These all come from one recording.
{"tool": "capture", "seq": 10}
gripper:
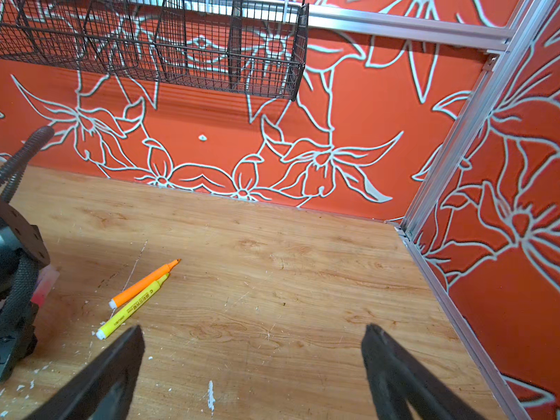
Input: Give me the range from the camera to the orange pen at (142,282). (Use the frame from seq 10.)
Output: 14 inches.
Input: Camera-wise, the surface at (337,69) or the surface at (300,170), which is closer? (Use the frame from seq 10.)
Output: The surface at (337,69).
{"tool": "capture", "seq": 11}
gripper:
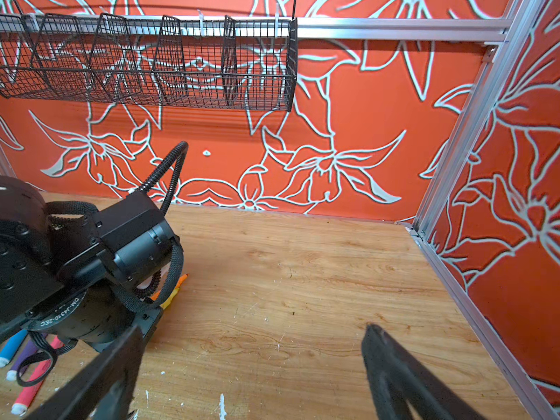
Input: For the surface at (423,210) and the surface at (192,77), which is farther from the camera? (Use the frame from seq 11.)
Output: The surface at (423,210).
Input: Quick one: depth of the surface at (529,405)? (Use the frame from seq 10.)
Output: 16 inches.
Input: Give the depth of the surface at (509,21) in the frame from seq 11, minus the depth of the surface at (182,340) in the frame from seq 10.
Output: 5 inches.
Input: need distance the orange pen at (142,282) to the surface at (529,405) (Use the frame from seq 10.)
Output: 24 inches.
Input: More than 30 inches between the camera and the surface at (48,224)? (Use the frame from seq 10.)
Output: No.
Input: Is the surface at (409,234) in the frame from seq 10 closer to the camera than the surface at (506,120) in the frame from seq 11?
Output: No.
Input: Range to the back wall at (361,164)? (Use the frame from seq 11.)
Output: 24 inches.
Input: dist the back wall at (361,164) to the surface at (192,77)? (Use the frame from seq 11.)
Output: 17 inches.
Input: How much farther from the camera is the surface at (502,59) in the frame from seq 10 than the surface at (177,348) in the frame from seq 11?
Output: 6 inches.
